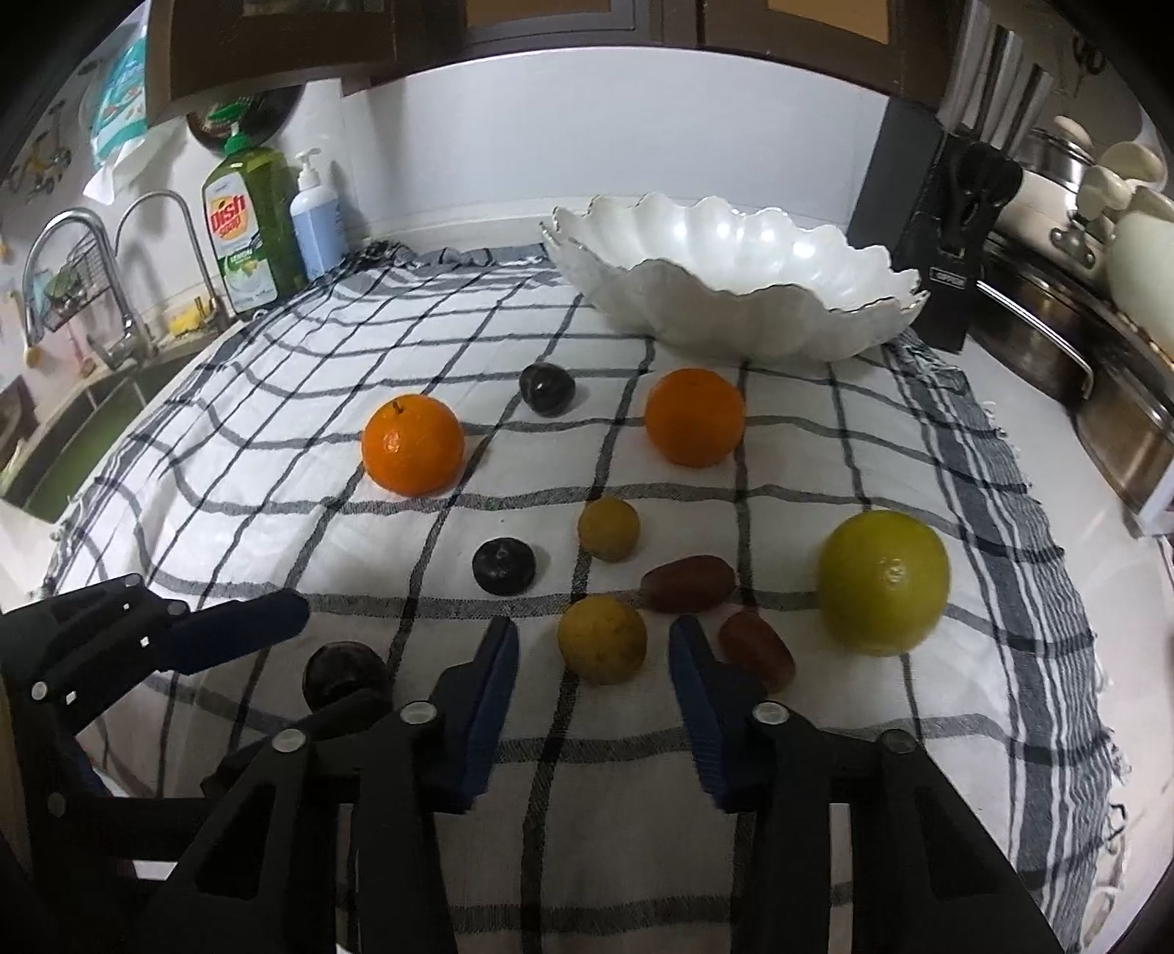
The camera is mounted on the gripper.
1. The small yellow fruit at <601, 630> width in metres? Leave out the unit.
0.025
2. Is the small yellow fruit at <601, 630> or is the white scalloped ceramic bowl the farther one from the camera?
white scalloped ceramic bowl
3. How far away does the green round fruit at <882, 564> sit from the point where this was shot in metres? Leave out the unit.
0.112
